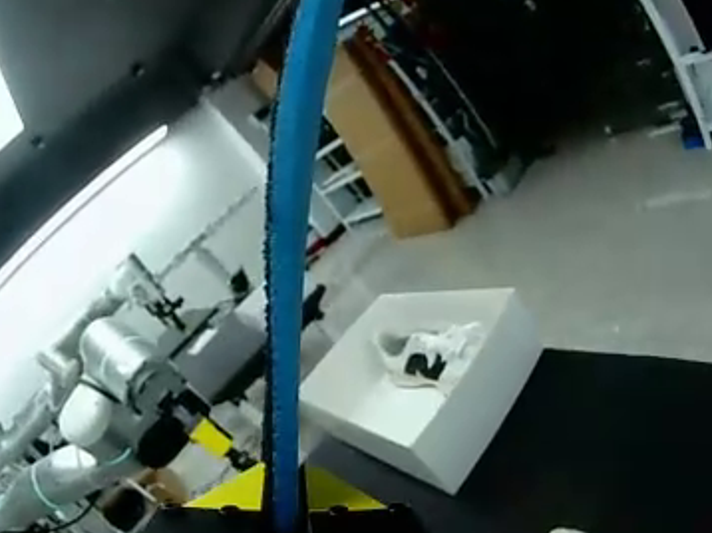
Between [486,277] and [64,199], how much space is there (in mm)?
4379

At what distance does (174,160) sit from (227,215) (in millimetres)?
1127

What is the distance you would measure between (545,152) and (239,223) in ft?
11.14

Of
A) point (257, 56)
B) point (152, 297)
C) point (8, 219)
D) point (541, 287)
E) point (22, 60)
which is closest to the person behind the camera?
point (152, 297)

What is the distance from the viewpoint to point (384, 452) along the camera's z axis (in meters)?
0.63

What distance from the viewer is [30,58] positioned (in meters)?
2.36

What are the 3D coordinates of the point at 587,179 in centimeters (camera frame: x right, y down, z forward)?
(166.6, -64.7, 264.4)

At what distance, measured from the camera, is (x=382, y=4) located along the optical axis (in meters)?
2.95

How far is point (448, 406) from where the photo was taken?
0.54 metres

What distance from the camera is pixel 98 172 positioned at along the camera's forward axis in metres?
4.13

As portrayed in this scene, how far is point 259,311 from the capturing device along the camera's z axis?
1.84 m

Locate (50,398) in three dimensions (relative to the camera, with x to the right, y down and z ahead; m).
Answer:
(-1.210, 0.509, 1.298)

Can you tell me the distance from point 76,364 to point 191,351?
115.0 centimetres

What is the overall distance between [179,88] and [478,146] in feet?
11.92

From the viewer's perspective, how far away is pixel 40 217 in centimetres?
376.3

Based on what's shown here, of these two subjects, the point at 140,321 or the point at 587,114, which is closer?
the point at 587,114

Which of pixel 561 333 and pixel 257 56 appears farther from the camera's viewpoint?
pixel 257 56

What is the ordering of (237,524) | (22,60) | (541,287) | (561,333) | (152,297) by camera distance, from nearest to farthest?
(237,524) < (152,297) < (561,333) < (541,287) < (22,60)

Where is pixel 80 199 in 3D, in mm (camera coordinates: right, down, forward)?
(-3027, -840, 3957)

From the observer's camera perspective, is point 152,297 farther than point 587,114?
No

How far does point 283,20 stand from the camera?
4.13 meters

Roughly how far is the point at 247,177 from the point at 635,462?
5.12m

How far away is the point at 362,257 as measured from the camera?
4.37 meters
